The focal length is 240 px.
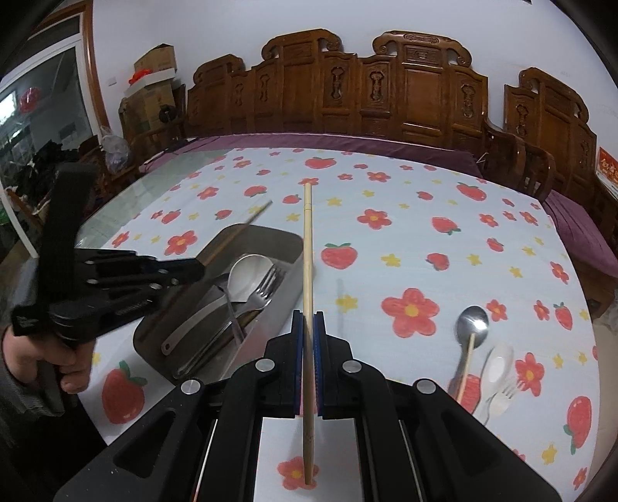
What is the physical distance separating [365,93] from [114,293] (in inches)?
52.61

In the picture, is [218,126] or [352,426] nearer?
[352,426]

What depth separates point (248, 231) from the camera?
0.308m

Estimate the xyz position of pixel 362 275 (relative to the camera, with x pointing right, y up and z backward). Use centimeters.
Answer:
(7.0, -2.0, -29.5)

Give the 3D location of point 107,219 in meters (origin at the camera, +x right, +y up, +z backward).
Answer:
(-0.627, 0.129, -0.539)

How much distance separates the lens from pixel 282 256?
31.2 cm

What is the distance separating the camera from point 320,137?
1.130 meters

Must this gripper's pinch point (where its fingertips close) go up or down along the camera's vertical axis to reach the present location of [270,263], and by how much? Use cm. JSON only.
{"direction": "up", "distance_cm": 3.3}

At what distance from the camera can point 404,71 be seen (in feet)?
2.775

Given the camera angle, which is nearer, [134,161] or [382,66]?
[382,66]

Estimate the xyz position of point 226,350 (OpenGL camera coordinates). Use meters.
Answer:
(-0.088, -0.097, -0.234)

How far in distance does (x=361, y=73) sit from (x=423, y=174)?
0.901 meters

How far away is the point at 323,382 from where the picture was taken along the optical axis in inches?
2.96

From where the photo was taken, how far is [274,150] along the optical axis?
689 mm

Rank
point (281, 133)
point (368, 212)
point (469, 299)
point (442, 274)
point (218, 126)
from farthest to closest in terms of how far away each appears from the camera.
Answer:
point (218, 126) > point (281, 133) > point (368, 212) > point (442, 274) > point (469, 299)

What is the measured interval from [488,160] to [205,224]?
1052 mm

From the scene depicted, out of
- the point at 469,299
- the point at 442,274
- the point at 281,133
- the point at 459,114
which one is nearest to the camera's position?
the point at 469,299

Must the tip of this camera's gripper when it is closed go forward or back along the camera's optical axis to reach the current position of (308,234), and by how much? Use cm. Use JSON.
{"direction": "forward", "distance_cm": 2.2}

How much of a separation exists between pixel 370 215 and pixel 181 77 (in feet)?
7.195

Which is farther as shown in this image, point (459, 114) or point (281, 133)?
point (281, 133)

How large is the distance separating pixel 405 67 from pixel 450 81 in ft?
0.780

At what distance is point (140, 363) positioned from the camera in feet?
0.720

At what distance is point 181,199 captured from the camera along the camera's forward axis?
0.518m

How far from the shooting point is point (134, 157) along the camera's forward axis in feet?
4.432

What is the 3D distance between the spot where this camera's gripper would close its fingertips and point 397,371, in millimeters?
134

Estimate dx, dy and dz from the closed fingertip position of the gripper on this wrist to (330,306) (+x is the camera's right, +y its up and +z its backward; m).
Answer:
(0.024, -0.016, -0.138)

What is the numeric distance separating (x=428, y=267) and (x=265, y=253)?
8.85 inches
